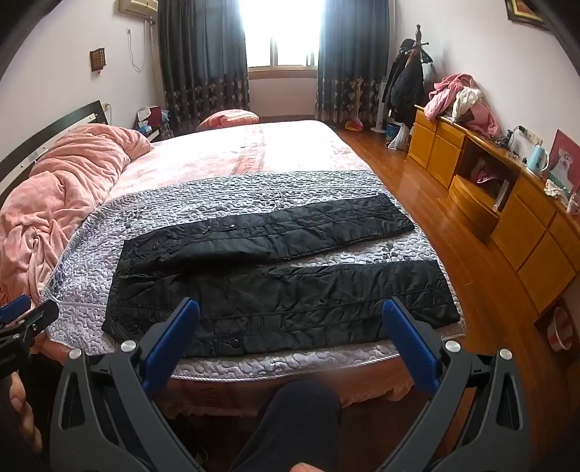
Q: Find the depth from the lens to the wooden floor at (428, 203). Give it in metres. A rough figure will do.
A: 1.72
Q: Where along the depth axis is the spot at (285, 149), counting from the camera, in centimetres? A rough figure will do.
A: 118
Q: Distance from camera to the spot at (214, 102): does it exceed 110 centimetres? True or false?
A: True.
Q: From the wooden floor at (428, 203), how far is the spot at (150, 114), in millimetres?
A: 3191
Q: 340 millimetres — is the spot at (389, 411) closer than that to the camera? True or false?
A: False.
